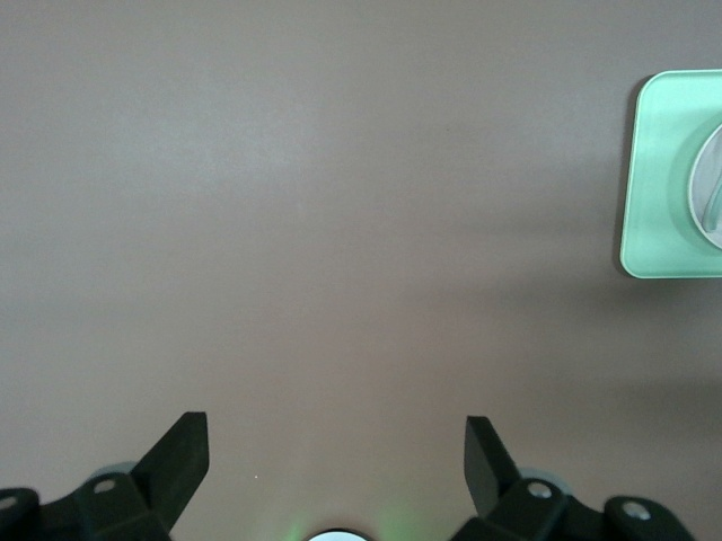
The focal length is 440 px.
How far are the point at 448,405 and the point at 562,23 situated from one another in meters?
0.54

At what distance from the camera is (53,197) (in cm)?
60.3

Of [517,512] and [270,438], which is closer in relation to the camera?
[517,512]

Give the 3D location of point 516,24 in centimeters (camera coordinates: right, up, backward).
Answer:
(19.0, 31.6, -54.5)

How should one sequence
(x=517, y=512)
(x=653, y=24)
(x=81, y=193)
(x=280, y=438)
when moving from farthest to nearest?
(x=280, y=438) → (x=81, y=193) → (x=653, y=24) → (x=517, y=512)

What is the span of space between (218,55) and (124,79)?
0.13 meters

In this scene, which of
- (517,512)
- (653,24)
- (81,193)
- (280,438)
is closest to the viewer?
(517,512)

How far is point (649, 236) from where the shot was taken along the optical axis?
59.2 centimetres

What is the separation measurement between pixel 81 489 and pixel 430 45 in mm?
584

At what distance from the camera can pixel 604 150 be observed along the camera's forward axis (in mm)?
573

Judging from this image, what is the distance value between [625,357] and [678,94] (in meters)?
0.36

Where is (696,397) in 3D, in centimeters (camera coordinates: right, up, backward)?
(49.1, -18.1, -64.1)

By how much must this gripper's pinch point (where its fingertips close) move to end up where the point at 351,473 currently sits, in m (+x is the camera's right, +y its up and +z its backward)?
(-0.010, -0.249, -0.517)

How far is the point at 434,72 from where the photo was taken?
55.9cm

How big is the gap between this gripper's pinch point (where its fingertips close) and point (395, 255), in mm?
456

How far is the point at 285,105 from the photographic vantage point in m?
0.57

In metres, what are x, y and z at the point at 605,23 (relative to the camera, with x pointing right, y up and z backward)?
(0.301, 0.316, -0.542)

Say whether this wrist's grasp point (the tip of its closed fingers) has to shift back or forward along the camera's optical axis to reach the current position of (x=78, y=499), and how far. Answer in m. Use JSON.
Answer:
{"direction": "back", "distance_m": 0.062}

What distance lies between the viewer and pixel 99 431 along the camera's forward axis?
677mm

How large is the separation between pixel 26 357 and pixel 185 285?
0.28 m

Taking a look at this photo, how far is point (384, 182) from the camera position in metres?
0.59

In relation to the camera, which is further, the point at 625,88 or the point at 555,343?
the point at 555,343

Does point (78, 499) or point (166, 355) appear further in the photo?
point (166, 355)

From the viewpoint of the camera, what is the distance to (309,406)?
0.66 metres

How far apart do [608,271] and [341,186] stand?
389 mm

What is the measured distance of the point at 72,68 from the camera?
0.57 m

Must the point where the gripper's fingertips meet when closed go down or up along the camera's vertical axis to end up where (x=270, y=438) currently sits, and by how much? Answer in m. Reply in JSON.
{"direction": "down", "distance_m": 0.191}
